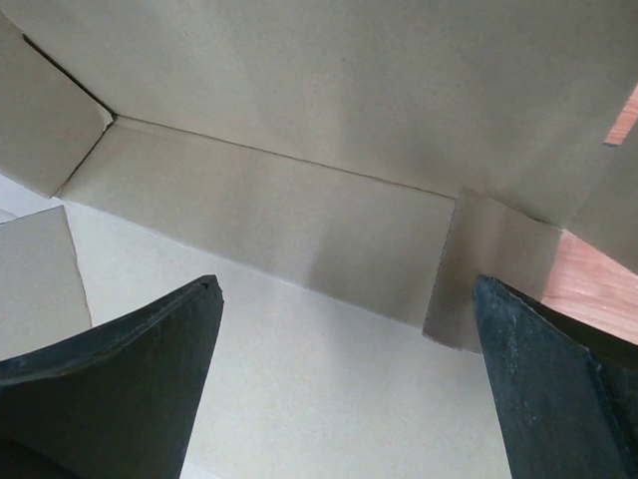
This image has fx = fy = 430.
With respect to the fingers, the cardboard near (x=11, y=112) is located on the left.
Ignoring sideways offset, the cardboard near (x=11, y=112) is ahead of the fingertips along the gripper's pointing direction by 9 cm.
